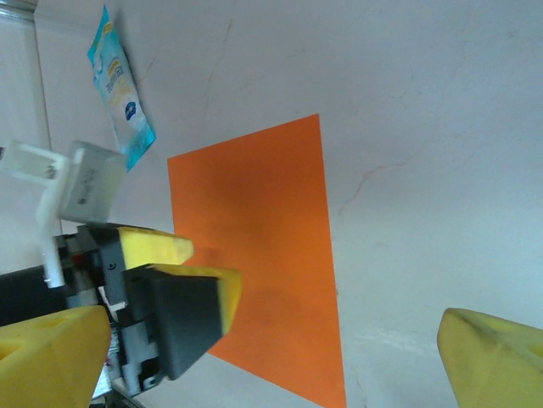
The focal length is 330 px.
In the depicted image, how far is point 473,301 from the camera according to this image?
15.6 cm

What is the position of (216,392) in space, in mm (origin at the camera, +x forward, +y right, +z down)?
(323, -52, 184)

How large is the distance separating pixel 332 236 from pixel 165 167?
213mm

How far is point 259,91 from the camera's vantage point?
24.2cm

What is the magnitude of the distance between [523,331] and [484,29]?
12.9 cm

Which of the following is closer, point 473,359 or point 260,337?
point 473,359

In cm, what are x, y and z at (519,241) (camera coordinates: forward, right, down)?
(14.1, 10.7, 1.6)

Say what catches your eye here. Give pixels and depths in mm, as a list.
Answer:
- packet (118, 93): 387 mm

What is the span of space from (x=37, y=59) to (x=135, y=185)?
0.518 meters

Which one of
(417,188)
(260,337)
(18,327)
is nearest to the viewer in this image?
(18,327)

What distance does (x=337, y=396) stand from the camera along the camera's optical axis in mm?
218

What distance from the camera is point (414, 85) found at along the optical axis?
16.6 centimetres

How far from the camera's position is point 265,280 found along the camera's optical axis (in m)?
0.257

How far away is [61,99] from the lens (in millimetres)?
600

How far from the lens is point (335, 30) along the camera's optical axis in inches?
7.61

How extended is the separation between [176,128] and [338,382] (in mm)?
259

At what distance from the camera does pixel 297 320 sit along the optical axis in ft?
0.778

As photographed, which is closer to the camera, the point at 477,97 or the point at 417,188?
the point at 477,97
